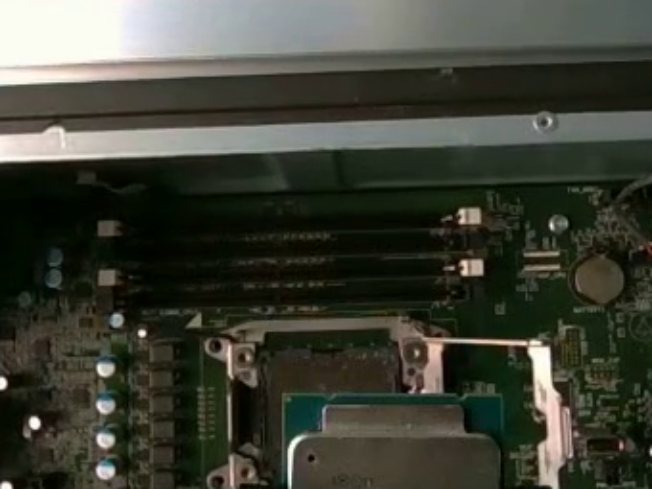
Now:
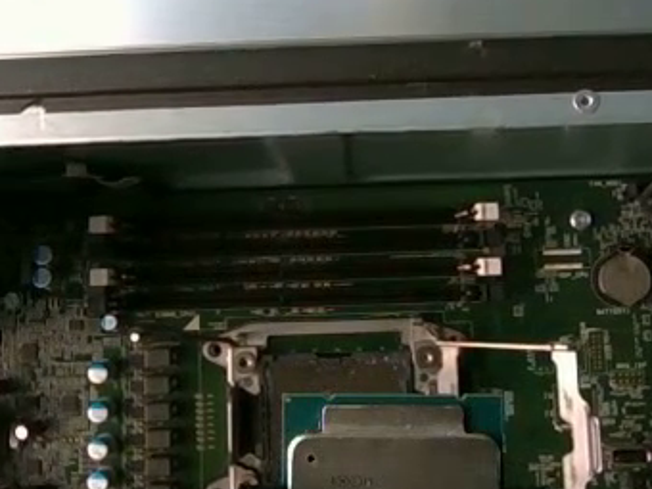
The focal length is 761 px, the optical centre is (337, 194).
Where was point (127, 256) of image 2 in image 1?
[133, 257]
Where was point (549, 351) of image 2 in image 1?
[525, 347]
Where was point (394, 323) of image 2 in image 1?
[383, 320]
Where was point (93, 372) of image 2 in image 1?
[101, 367]
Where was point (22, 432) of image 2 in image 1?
[35, 423]
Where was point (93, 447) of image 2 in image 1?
[101, 437]
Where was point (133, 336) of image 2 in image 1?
[140, 333]
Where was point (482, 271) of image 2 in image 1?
[465, 272]
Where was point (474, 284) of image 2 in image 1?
[459, 284]
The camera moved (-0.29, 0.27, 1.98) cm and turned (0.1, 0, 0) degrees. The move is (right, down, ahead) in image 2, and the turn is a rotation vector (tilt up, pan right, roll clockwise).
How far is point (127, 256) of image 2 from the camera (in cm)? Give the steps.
Same point in image 1: (133, 257)
Lens distortion: small
Without the rotation = (133, 257) rotated by (-0.1, 0, 0) degrees = (133, 258)
Disparity in x = 133 − 127 = 6 px, too small to triangulate
Estimated depth ≈ 30.2 cm
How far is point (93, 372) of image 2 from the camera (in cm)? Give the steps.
Same point in image 1: (101, 367)
Lens distortion: small
Without the rotation = (101, 367) rotated by (-0.1, 0, 0) degrees = (101, 368)
Disparity in x = 101 − 93 = 8 px, too small to triangulate
Estimated depth ≈ 29.1 cm
